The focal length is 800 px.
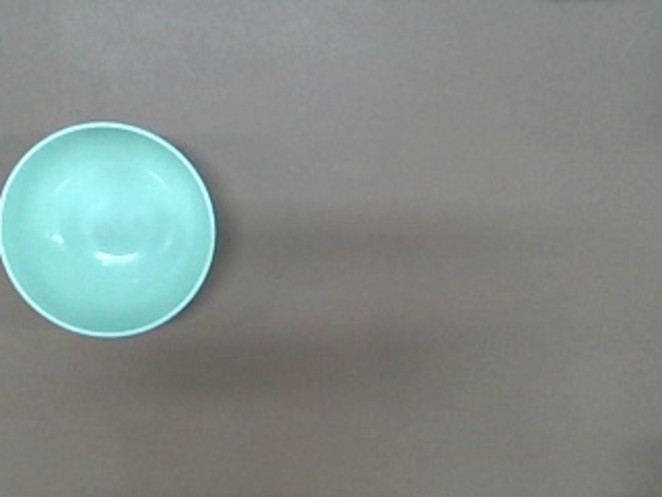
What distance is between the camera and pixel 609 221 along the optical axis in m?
0.57

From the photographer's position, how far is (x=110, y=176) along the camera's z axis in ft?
1.69

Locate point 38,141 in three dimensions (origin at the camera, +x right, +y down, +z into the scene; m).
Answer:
(-0.198, -0.072, 0.518)

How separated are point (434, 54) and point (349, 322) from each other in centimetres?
19.1

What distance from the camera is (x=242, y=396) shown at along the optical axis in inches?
22.38

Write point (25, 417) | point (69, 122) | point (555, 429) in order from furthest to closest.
1. point (555, 429)
2. point (25, 417)
3. point (69, 122)

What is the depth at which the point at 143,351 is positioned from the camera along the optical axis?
1.821 feet

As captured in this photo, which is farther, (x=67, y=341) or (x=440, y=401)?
(x=440, y=401)

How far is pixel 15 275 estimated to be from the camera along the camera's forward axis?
483 millimetres

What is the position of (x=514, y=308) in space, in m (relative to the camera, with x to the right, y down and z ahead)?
(0.126, 0.041, 0.576)

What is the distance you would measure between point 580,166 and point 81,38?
0.35 metres

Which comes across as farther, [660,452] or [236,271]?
[660,452]

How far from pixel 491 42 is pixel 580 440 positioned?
0.953ft

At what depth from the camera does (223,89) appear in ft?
1.72

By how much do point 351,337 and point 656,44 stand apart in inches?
11.09

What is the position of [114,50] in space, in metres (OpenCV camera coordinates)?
(-0.143, -0.131, 0.512)

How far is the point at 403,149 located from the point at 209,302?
16.9 cm

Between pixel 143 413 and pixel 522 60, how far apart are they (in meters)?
0.36

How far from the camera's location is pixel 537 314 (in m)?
0.58

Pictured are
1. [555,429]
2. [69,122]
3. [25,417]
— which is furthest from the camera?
[555,429]

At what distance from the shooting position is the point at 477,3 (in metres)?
0.53

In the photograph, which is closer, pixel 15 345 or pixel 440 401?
pixel 15 345

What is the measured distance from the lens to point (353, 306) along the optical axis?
22.19 inches
